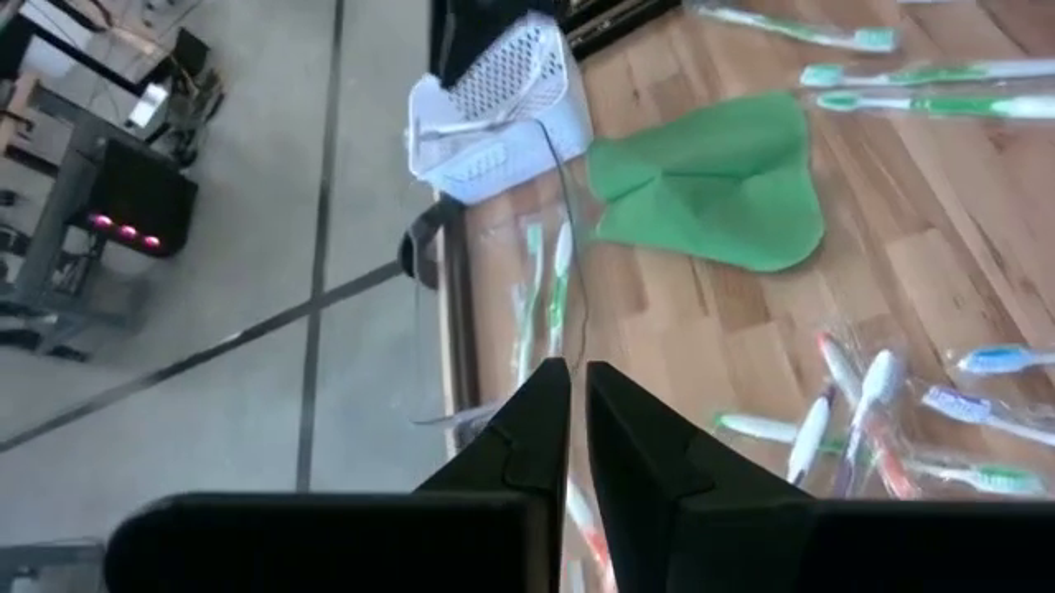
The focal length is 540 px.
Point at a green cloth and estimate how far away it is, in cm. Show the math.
Pixel: (701, 182)
Opposite edges: (603, 212), (809, 175)
Apparent span = √((809 − 603)² + (212 − 175)²) = 209 px
Actual span ≈ 17.8 cm
Depth = focal length × actual span ÷ apparent span = 540 × 17.8 ÷ 209 = 46.0 cm
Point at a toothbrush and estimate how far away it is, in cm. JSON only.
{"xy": [821, 74], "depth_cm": 45.1}
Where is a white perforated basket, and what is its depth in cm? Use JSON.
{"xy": [470, 165], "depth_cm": 55.3}
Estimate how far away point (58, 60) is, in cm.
338.6
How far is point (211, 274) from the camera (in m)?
2.76
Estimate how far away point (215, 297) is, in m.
2.65
